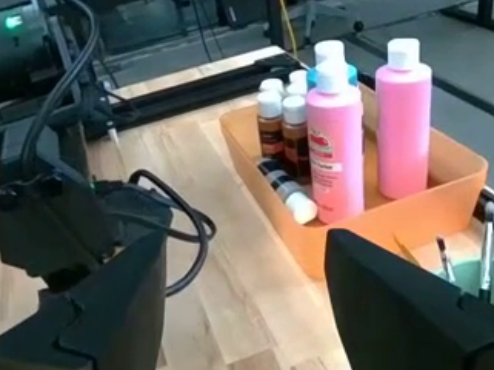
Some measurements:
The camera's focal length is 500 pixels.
Which half of the photo could be discarded by mistake without losing the part of the orange tray at (x=428, y=215), left or right? Return JSON.

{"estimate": "left"}

If this photo were cut into a left photo and a right photo, which one, right or left, would the orange tray at (x=428, y=215) mostly fit into? Return JSON.

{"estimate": "right"}

